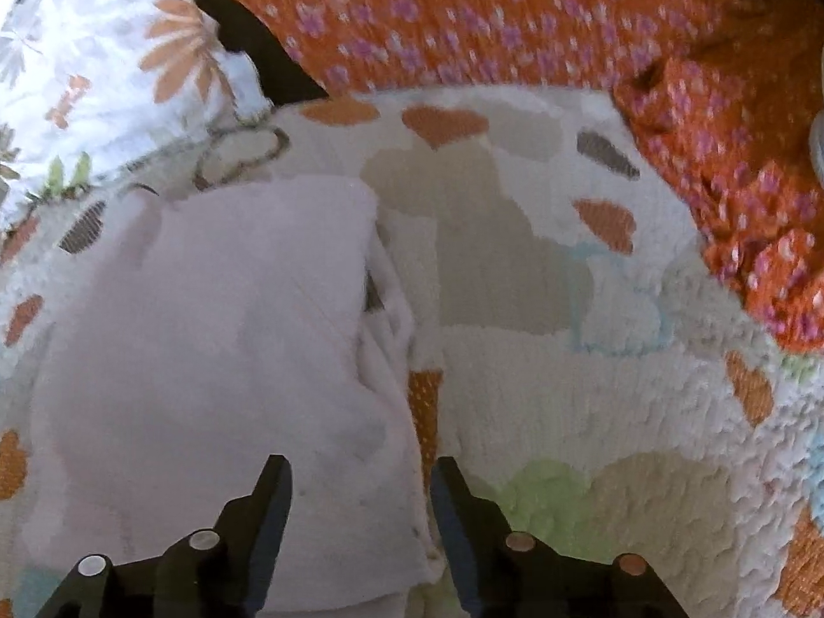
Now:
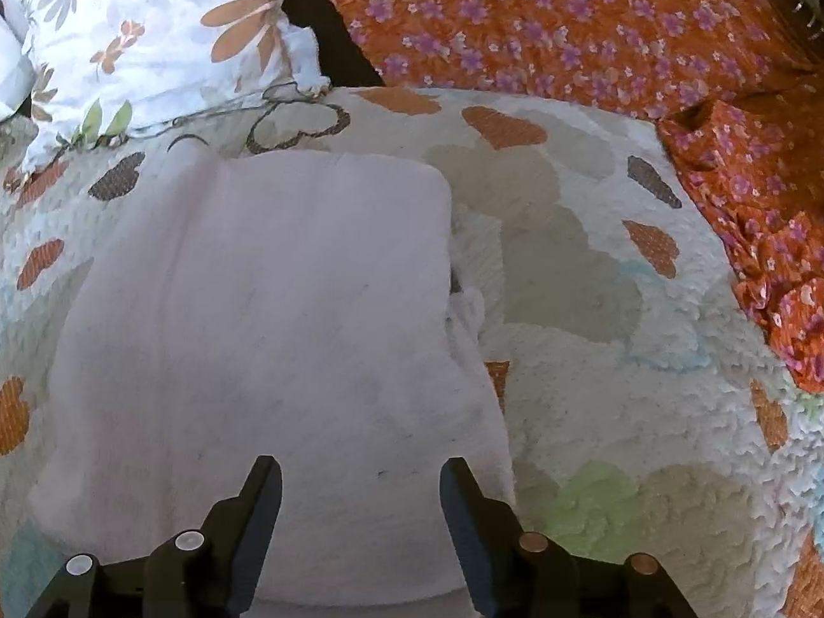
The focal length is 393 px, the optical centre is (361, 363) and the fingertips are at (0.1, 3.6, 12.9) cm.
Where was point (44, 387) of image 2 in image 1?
[35, 435]
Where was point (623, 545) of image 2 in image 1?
[574, 544]
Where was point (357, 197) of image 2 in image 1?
[277, 227]
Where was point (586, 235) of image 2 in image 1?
[529, 223]
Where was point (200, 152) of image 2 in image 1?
[144, 202]
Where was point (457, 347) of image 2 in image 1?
[363, 367]
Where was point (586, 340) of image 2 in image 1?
[530, 334]
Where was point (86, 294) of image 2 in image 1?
[60, 347]
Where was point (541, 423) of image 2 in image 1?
[477, 428]
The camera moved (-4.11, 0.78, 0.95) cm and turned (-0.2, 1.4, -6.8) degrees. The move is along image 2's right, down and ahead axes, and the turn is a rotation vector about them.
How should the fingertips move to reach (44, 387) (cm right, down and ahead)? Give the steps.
Same point in image 1: (35, 435)
Lens distortion: too large to triangulate
Depth: about 19.5 cm
Right of the camera: about -20.8 cm
Down from the camera: about 1.6 cm
Offset = (right, down, depth) - fingertips = (-20.8, 1.6, 19.5) - (0.1, 3.6, 12.9) = (-20.9, -2.0, 6.6) cm
Between the fingers? no
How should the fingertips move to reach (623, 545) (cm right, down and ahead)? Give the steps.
Same point in image 1: (574, 544)
Lens distortion: too large to triangulate
Depth: about 14.5 cm
Right of the camera: about 12.9 cm
Down from the camera: about 9.0 cm
Offset = (right, down, depth) - fingertips = (12.9, 9.0, 14.5) - (0.1, 3.6, 12.9) = (12.8, 5.4, 1.6) cm
Between the fingers? no
